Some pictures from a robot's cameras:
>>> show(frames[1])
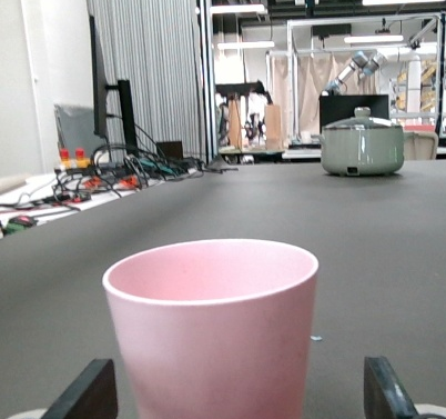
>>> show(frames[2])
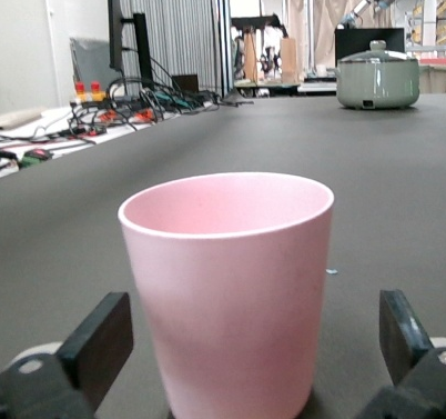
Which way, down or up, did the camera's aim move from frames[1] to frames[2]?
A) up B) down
B
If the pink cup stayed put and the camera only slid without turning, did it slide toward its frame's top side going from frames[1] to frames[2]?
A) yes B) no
B
